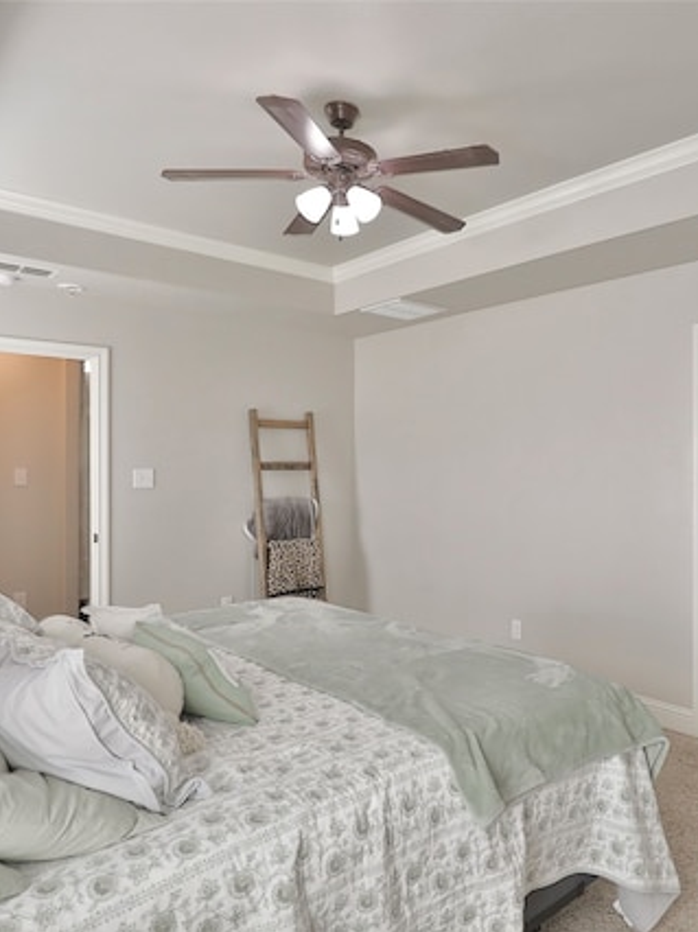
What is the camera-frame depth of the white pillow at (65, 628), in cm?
201.8
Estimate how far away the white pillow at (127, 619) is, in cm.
224.6
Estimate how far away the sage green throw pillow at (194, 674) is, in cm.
188.6
